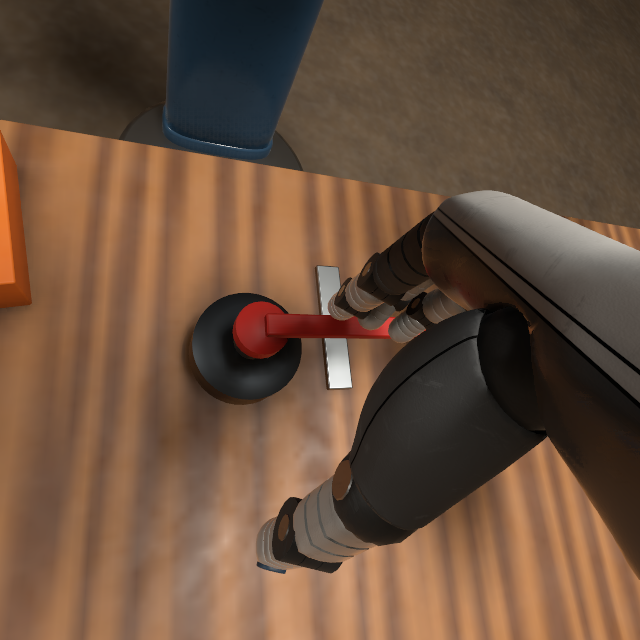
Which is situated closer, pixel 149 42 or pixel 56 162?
pixel 56 162

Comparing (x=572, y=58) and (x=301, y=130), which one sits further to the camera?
(x=572, y=58)

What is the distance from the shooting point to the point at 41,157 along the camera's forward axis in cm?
38.8

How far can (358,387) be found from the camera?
0.436 metres

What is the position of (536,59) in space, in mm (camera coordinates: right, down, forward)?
(1350, -1625, 2531)

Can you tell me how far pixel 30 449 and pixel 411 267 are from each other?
0.322 meters

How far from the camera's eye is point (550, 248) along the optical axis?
9.9 centimetres

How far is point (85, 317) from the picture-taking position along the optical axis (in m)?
0.359

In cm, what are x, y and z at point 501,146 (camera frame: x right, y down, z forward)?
(94.5, -90.4, 211.4)

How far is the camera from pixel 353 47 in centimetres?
192.4

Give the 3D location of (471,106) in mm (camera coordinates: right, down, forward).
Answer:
(793, -1118, 2126)

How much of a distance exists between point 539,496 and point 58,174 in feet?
2.045

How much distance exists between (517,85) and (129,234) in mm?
2692

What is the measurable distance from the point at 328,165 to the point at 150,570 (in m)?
1.565

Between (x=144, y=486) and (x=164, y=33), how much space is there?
1779 millimetres

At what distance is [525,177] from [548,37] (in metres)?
1.339

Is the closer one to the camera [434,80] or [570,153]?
[434,80]

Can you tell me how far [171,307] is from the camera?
389 mm

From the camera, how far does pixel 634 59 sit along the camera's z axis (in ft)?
10.115

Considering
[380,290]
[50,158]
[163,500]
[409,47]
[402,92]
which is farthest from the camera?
[409,47]

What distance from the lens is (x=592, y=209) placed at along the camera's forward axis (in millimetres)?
2244

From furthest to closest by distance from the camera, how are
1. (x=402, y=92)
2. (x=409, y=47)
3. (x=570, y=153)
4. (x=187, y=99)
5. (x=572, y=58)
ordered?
(x=572, y=58) → (x=570, y=153) → (x=409, y=47) → (x=402, y=92) → (x=187, y=99)

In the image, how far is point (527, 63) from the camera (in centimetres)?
247.5
